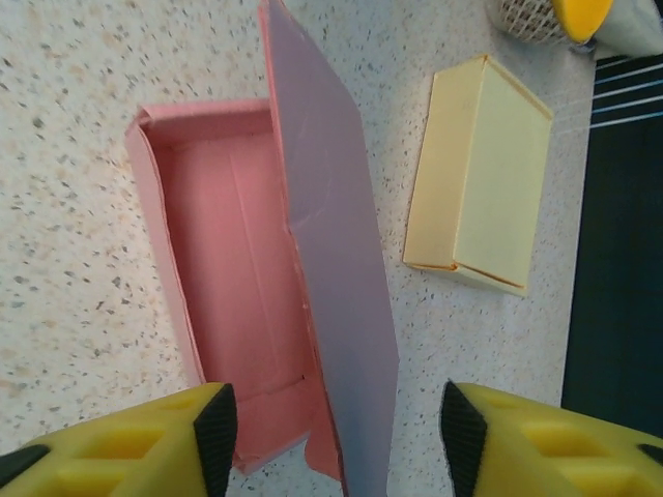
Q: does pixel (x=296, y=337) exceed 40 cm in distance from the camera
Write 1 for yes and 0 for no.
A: 0
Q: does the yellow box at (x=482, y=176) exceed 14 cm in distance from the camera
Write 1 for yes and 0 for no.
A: 1
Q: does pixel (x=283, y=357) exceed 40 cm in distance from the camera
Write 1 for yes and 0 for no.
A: 0
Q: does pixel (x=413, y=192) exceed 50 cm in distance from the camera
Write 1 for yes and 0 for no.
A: 0
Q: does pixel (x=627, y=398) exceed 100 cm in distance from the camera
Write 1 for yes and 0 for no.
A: 0
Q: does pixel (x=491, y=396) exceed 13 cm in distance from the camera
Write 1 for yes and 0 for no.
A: 0
